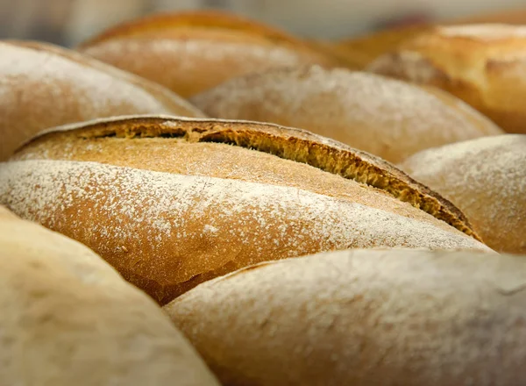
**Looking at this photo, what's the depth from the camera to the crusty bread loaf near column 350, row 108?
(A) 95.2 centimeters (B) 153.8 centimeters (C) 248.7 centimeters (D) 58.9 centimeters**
(D) 58.9 centimeters

